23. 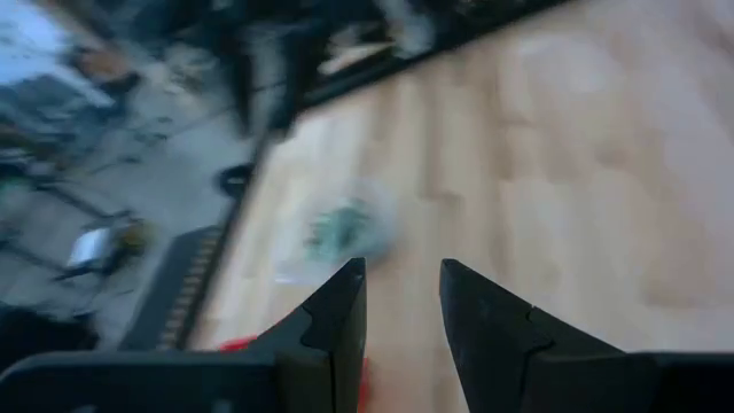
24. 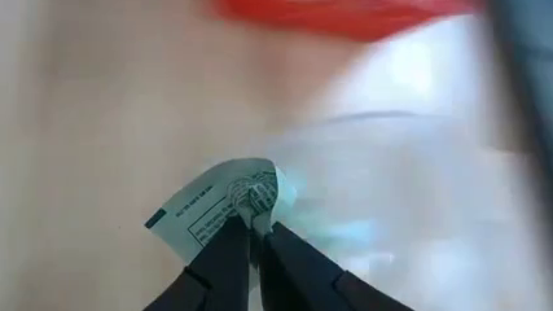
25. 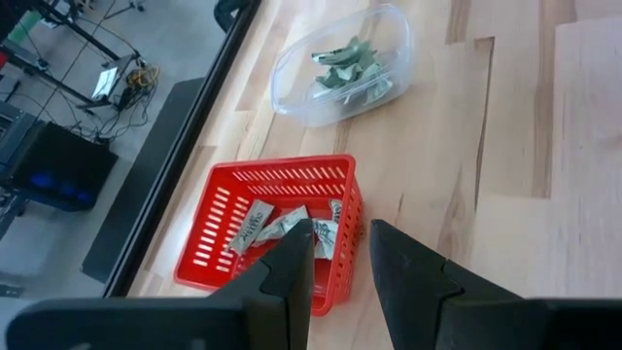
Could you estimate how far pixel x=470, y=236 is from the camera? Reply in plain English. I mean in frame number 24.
Pixel x=470, y=236 appears at a camera distance of 290 millimetres.
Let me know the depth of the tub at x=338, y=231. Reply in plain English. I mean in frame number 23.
The image puts the tub at x=338, y=231 at a depth of 410 millimetres.
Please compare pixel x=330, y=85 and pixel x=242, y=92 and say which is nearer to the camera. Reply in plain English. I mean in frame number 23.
Measured from the camera, the closer of pixel x=330, y=85 and pixel x=242, y=92 is pixel x=242, y=92.
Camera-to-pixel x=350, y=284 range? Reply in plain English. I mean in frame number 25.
The depth of pixel x=350, y=284 is 246 millimetres.
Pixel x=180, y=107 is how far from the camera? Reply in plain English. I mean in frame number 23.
From the lens, pixel x=180, y=107 is about 4000 millimetres away.
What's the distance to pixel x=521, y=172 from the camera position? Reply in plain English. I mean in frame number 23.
The image puts pixel x=521, y=172 at a depth of 363 millimetres.
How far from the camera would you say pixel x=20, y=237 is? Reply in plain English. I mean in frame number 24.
The distance from the camera to pixel x=20, y=237 is 147 millimetres.
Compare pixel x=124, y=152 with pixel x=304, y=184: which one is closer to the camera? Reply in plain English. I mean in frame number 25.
Comparing pixel x=124, y=152 with pixel x=304, y=184, the nearer to the camera is pixel x=304, y=184.
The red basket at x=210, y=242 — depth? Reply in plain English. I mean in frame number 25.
Relative to the camera, the red basket at x=210, y=242 sits at a depth of 292 millimetres.
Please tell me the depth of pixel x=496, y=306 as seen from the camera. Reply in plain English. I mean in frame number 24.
Seen from the camera, pixel x=496, y=306 lies at a depth of 281 millimetres.
